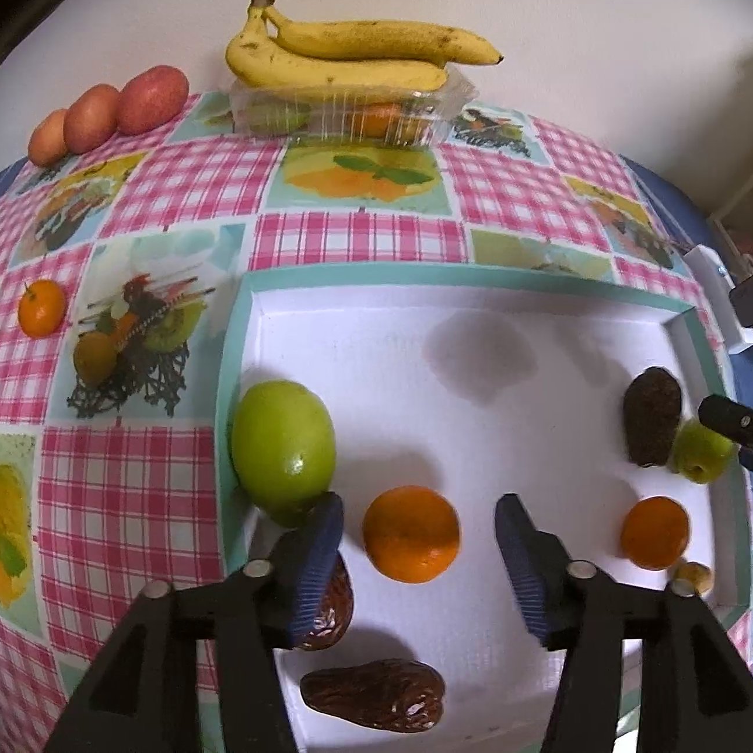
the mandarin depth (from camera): 10.9 centimetres
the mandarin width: 3.3 centimetres
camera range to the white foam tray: 17.3 centimetres
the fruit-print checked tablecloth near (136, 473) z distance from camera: 12.3 centimetres
